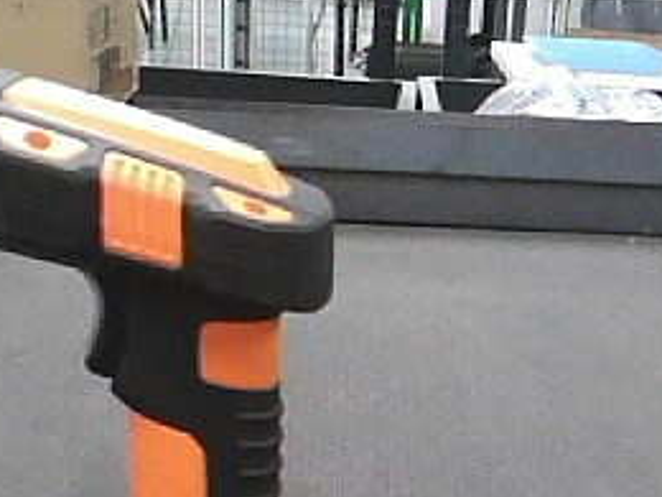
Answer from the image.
How far from the camera would you say the scanner gun @ <164, 360> is in millimetres? 351
What is the distance between the scanner gun @ <164, 360> and point <151, 416>, measured point to point in millimetres? 18
Work out how far point <591, 393> is from point <653, 403>. Use millimetres. 32
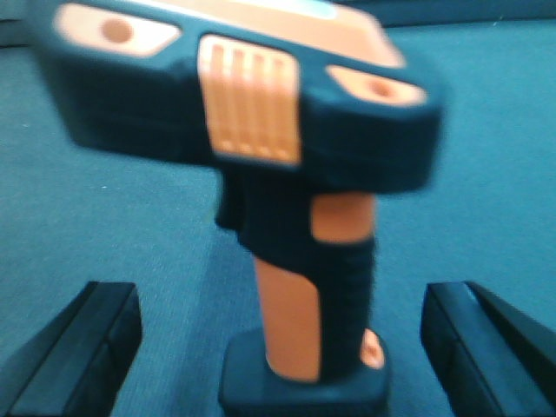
How far from the camera would you say the scanner gun @ <287, 287> is in millimetres? 105
What is the distance between the scanner gun @ <287, 287> and point <487, 383>, measured point to point in millimetres? 47
Work out how far point <225, 115> is from point <504, 327>. Use millimetres. 65
